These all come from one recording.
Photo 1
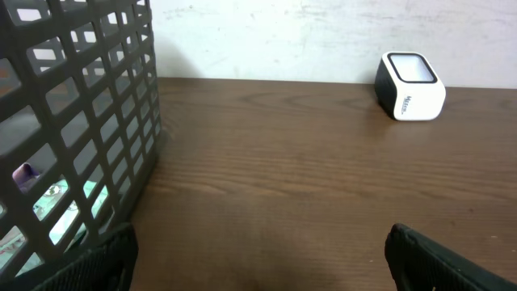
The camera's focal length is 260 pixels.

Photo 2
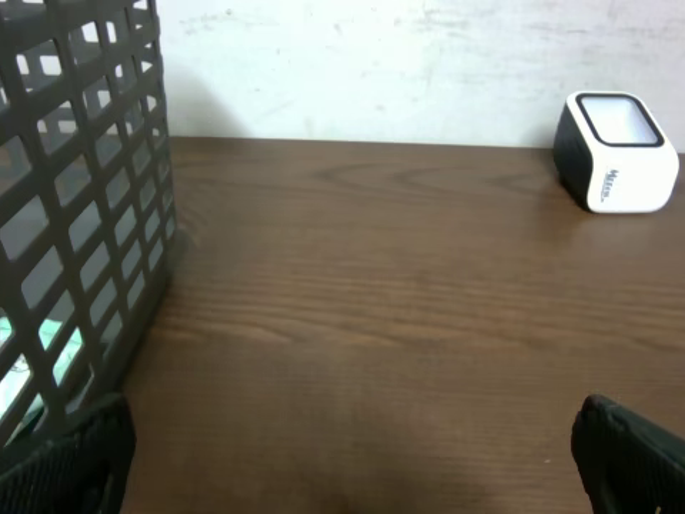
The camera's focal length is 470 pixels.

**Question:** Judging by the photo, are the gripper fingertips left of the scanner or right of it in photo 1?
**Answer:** left

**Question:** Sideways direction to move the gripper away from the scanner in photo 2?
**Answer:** left

